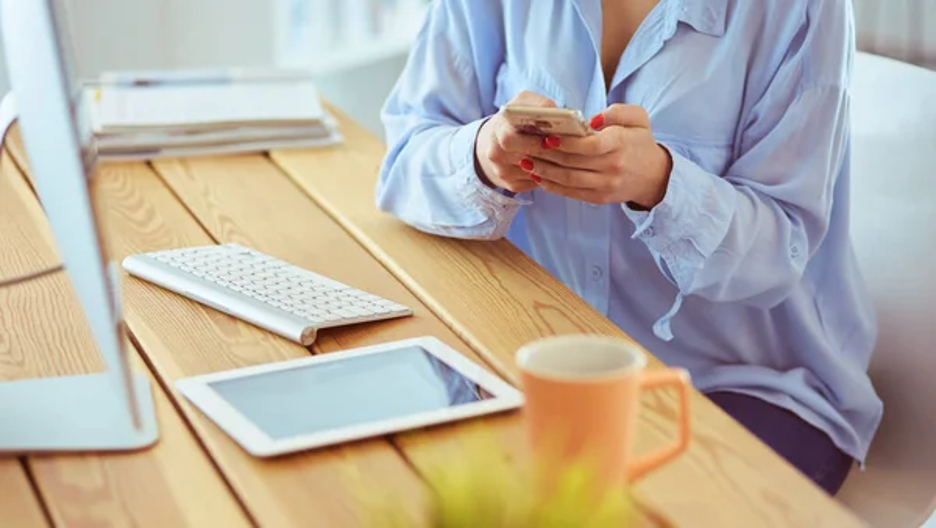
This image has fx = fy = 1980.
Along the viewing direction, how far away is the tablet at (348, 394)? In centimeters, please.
approximately 155.9 cm

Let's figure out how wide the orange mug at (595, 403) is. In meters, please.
approximately 0.125 m

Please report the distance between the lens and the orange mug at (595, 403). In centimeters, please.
approximately 129.4 cm

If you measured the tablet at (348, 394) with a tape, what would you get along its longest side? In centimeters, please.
approximately 25.5 cm

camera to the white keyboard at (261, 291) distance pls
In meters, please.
approximately 1.757 m

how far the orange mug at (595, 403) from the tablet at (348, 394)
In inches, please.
approximately 12.6 in

